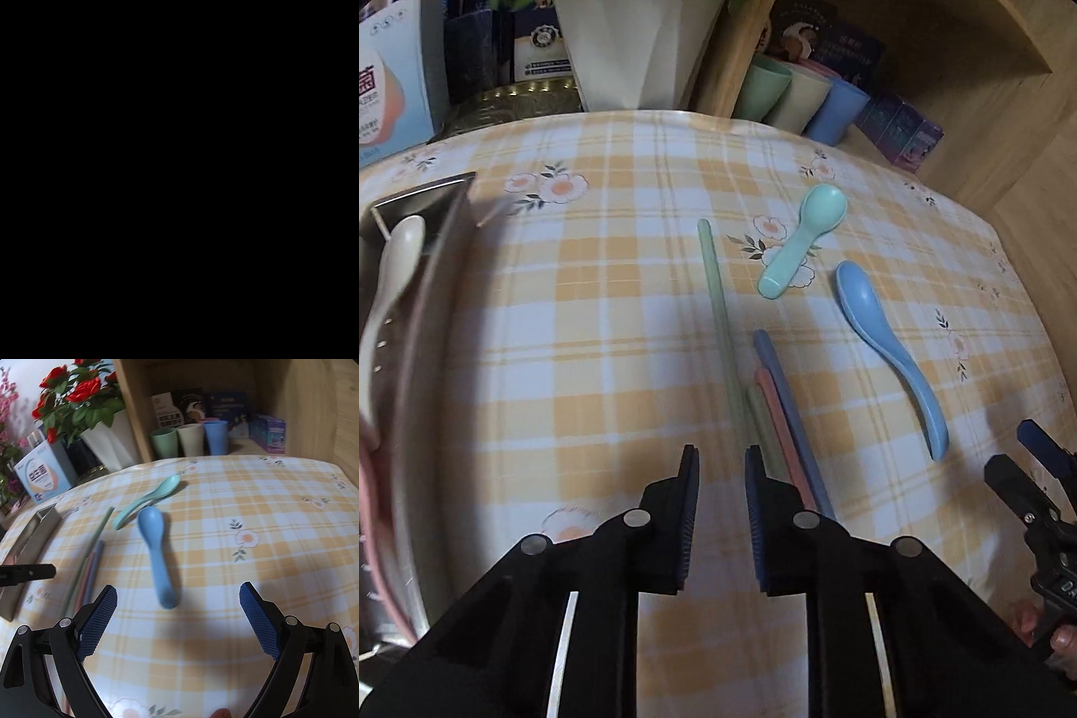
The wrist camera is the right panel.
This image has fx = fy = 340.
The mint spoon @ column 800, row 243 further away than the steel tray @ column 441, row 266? yes
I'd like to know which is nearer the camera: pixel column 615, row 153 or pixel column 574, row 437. pixel column 574, row 437
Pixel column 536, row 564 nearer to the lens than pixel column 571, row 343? yes
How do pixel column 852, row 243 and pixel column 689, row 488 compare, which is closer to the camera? pixel column 689, row 488
